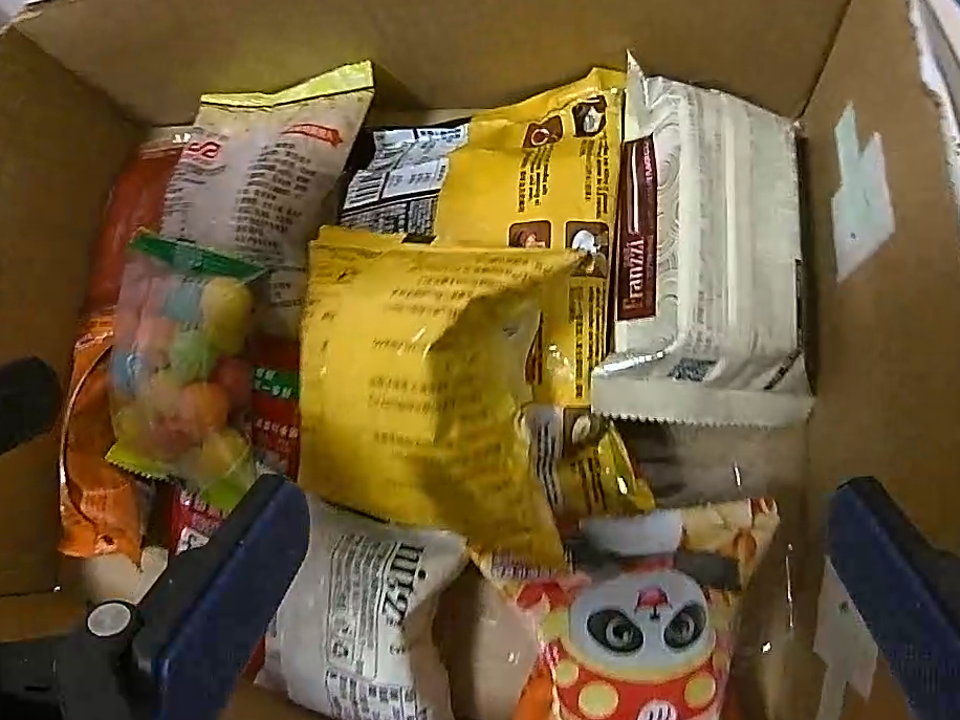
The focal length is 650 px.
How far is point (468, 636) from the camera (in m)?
0.19
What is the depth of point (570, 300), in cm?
18.2
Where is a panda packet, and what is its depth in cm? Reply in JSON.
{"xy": [636, 629], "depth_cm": 14.9}
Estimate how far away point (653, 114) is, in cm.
19.0
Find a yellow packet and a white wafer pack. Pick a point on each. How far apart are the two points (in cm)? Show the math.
Yellow packet: at (415, 335), depth ≈ 13.9 cm
White wafer pack: at (706, 269), depth ≈ 17.4 cm
Offset across the image ≈ 7.3 cm
Depth offset = 17.4 − 13.9 = 3.5 cm
Total distance = √(offset across the image² + depth offset²) = √(7.3² + 3.5²) = 8.1 cm
